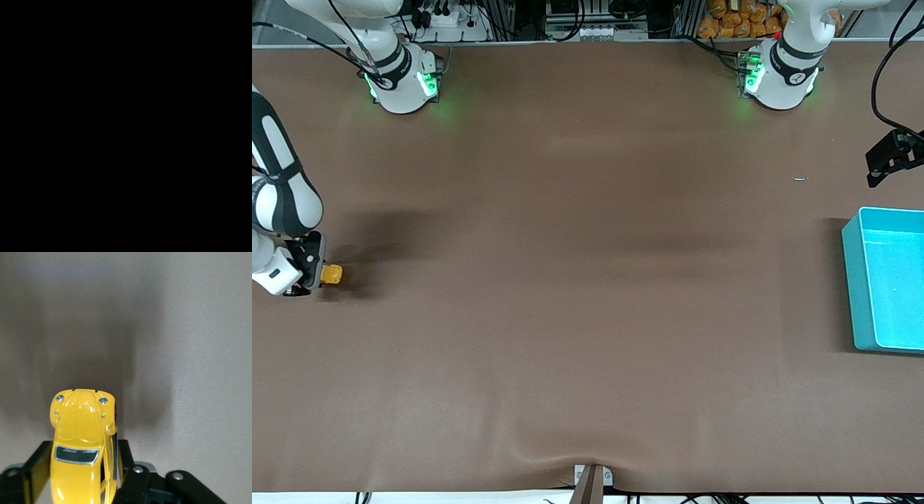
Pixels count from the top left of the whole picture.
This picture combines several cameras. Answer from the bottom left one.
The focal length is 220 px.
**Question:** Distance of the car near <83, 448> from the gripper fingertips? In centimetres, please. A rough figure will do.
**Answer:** Distance is 4 cm.

